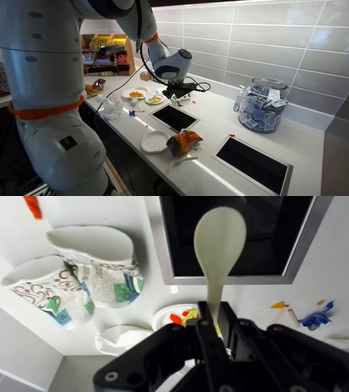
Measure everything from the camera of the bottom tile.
<question>Do you know how wide the patterned paper cups at (x=105, y=274) is, in cm?</question>
<answer>11.6</answer>
<question>Which one is more distant from the lens: the blue wrapper at (x=316, y=318) or the plastic spoon at (x=220, y=236)?</question>
<answer>blue wrapper</answer>
<question>how far between the plastic spoon at (x=220, y=236) and the blue wrapper at (x=316, y=318)
[cm]</question>
<answer>28.5</answer>
<question>What's the range from the camera to the patterned paper cups at (x=105, y=274), in cm?</question>
<answer>27.4</answer>
